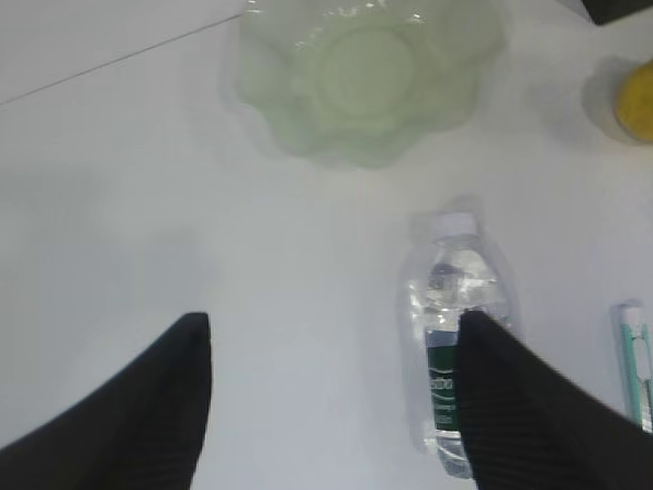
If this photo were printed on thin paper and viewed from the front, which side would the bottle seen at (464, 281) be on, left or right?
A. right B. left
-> A
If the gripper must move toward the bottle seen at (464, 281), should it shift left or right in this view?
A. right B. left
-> A
